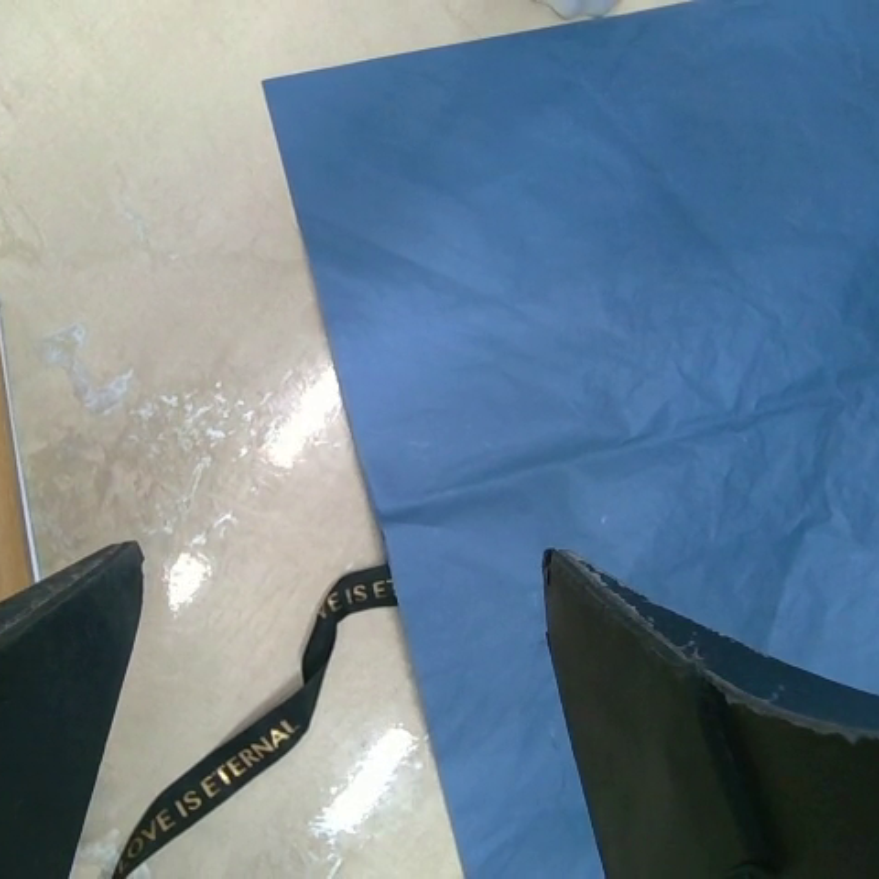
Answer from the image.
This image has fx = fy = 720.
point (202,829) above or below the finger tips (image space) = Below.
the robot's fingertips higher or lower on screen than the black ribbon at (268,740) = Higher.
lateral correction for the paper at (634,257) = Right.
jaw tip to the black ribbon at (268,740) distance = 27 centimeters.
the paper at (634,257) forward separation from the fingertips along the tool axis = 30 centimeters.
